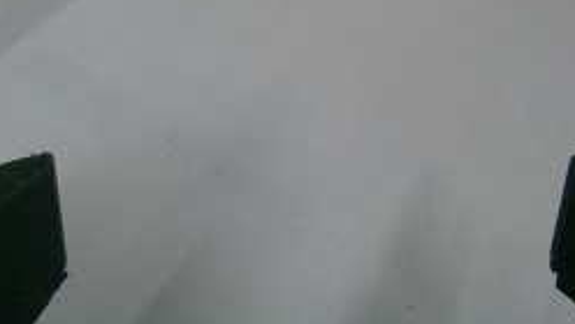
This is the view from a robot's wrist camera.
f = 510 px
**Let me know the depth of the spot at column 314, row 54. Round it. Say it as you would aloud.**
Eighteen centimetres

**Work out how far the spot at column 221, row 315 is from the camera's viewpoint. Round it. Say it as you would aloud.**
Twelve centimetres

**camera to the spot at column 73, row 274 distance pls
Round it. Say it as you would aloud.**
Twelve centimetres

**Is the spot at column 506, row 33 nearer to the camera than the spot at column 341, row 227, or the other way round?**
The spot at column 341, row 227

